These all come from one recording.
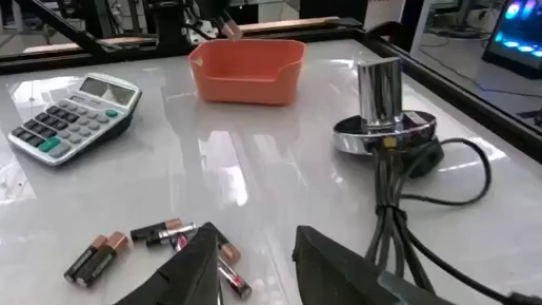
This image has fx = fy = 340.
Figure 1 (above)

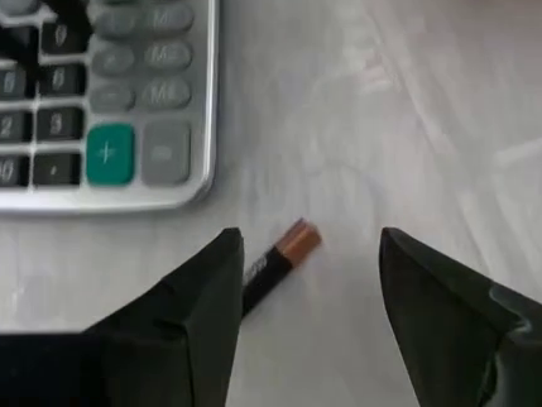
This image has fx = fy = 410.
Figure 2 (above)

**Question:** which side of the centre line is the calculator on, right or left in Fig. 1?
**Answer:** left

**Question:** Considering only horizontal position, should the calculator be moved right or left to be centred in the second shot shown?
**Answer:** right

